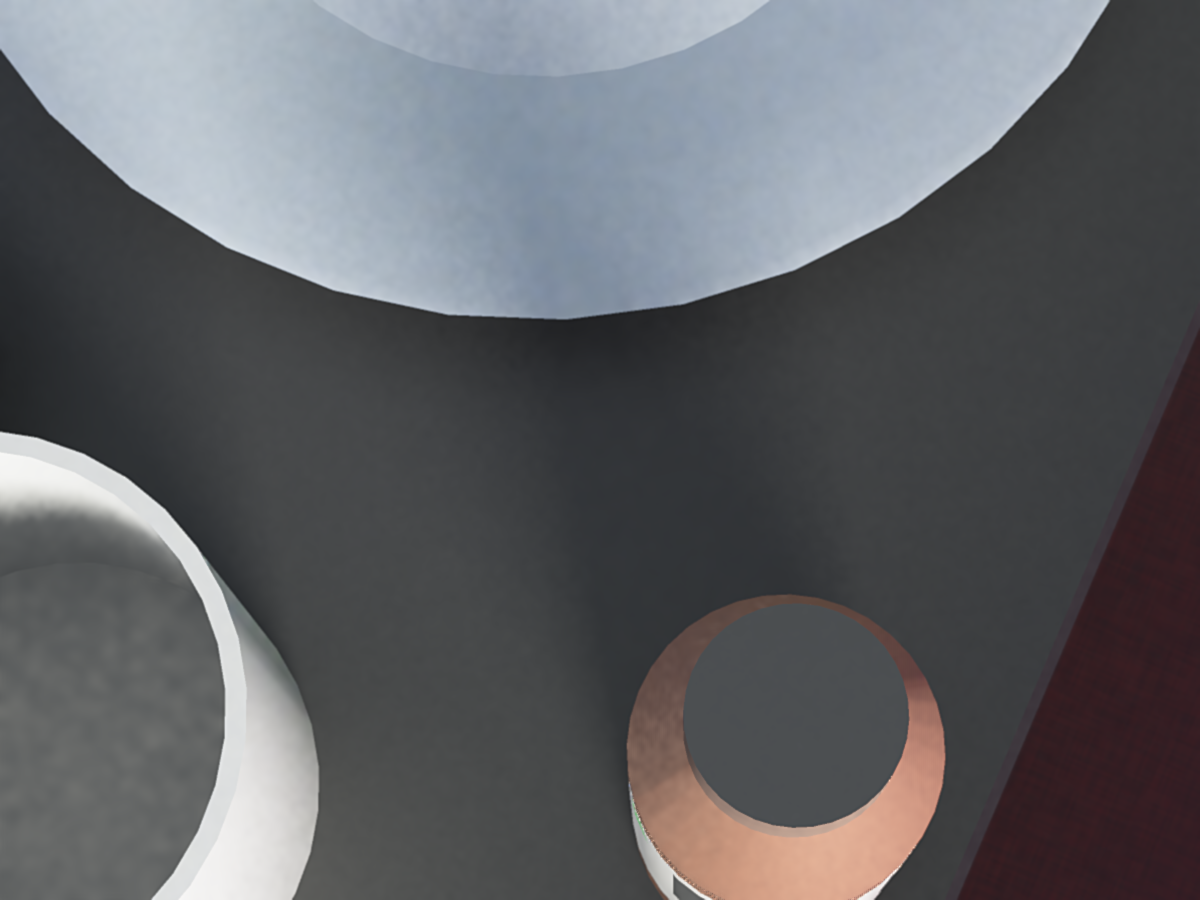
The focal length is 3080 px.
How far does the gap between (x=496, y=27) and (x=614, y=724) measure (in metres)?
0.129

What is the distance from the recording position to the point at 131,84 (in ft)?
1.792

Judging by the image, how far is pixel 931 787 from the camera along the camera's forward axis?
44.1cm

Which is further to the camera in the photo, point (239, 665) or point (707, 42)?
point (707, 42)

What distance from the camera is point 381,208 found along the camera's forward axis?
541mm

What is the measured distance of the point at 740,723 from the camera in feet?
1.342

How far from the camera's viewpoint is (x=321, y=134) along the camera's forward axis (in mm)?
548

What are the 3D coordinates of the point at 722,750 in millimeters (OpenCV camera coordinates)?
(16, 40, 408)

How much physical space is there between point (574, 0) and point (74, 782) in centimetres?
16.6

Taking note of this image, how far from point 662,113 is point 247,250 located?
78 millimetres

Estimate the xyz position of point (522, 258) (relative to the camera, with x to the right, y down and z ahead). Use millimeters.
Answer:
(-13, -33, 536)

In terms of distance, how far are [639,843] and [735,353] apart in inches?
3.75

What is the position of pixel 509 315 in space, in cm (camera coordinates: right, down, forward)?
(-1.6, -2.3, 53.1)

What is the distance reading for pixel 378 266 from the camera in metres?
0.535

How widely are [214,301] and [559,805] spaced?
4.33 inches

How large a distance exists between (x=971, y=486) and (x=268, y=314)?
12.9cm

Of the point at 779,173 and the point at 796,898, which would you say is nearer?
the point at 796,898

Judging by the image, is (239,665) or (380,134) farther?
(380,134)

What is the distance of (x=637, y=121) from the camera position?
0.551 metres

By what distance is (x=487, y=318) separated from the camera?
552 mm

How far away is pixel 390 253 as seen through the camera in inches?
21.12
